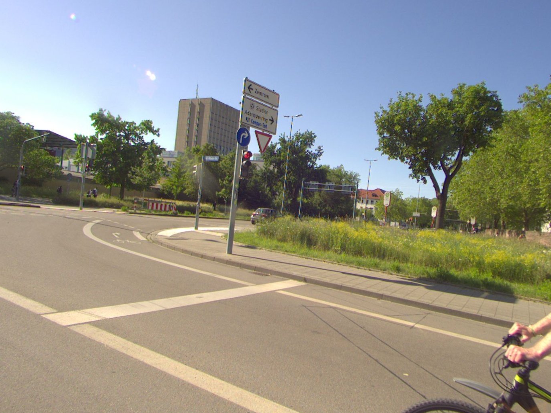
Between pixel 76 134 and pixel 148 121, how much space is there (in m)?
9.30

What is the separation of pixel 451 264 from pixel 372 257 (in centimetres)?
251

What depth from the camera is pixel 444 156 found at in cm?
2659

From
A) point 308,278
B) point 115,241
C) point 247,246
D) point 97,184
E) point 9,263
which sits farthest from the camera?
point 97,184

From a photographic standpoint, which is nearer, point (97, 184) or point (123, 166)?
point (123, 166)

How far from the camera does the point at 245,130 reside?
12.4 metres

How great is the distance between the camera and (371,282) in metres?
10.0

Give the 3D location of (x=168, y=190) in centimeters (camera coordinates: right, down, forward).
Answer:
(-1948, -280, 7284)

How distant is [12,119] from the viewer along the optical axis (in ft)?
137

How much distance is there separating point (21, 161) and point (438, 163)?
117 feet

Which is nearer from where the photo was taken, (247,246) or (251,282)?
(251,282)

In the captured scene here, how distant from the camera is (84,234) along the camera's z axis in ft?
46.2

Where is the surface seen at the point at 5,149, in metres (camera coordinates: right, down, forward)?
(-25.77, -5.21, 38.64)

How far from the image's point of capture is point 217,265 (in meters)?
10.8

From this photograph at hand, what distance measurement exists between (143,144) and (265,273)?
1991 inches

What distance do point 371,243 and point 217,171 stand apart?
58960mm

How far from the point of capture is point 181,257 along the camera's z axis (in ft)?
37.9

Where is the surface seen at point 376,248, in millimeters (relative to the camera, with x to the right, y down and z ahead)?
(3534, 1393, 13691)

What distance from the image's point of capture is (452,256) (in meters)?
12.4

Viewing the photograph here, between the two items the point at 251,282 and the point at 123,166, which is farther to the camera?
the point at 123,166

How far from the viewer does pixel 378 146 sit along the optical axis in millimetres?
26652

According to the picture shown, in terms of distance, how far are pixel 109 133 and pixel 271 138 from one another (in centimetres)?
4886

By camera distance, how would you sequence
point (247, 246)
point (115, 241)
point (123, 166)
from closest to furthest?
point (115, 241) < point (247, 246) < point (123, 166)
